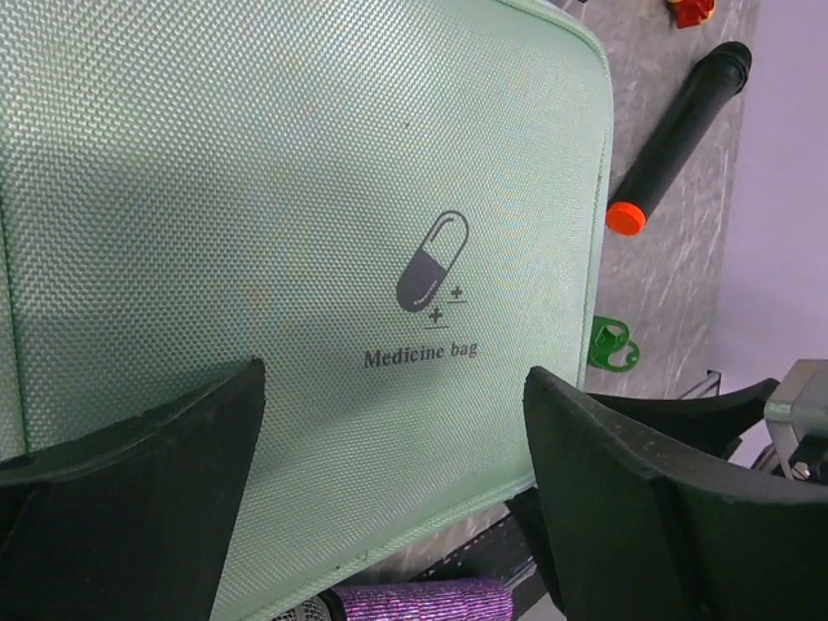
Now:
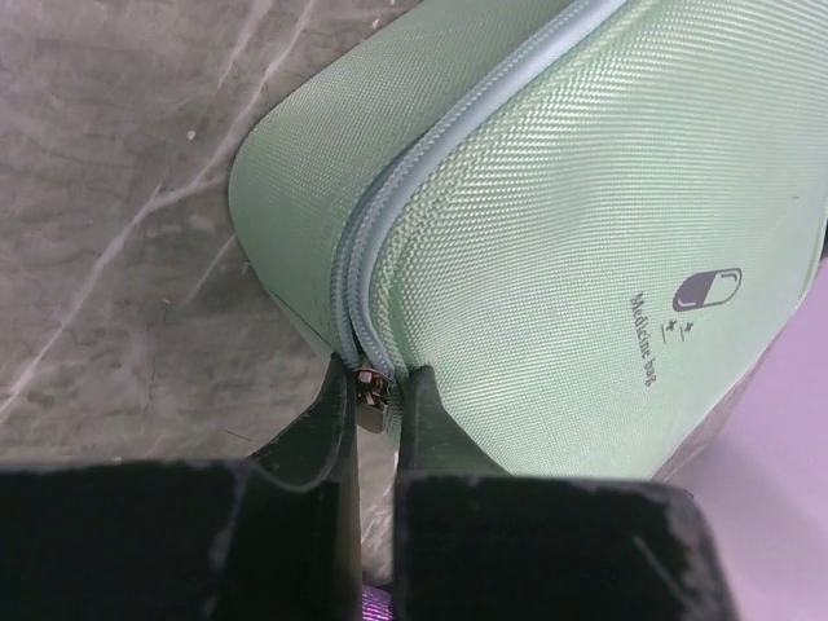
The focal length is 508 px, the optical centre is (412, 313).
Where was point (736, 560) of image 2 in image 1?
hidden
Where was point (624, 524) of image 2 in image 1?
on the gripper
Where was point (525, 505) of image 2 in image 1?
on the gripper
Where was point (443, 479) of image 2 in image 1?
on the gripper
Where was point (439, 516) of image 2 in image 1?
on the gripper
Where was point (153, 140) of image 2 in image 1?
out of view
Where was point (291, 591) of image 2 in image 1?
on the gripper
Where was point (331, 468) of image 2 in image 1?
on the gripper
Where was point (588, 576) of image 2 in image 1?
on the gripper
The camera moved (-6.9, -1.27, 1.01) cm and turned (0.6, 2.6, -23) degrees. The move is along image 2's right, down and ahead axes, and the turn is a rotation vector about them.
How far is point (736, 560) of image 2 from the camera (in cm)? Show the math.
In image 1: hidden, so can't triangulate
Estimated depth ≈ 69.6 cm
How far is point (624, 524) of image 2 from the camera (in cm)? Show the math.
In image 1: it moves with the camera, so can't triangulate
Estimated depth ≈ 3.1 cm
